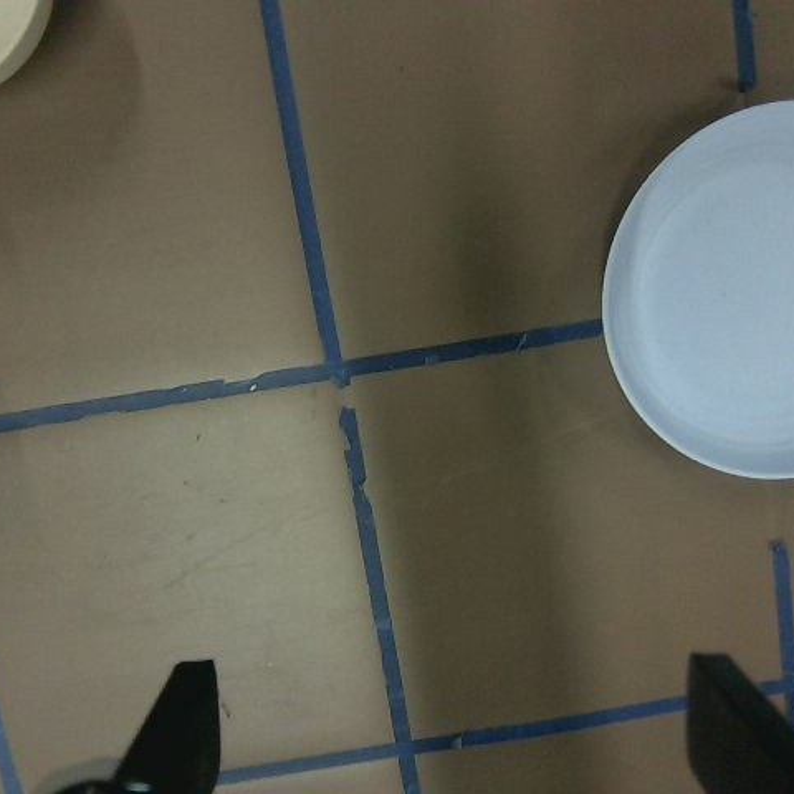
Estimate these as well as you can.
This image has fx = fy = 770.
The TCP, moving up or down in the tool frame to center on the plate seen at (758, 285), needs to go 3.6 inches up.
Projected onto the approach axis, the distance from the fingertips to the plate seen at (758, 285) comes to 11.1 inches.
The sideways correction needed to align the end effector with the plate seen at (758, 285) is 7.6 inches right.
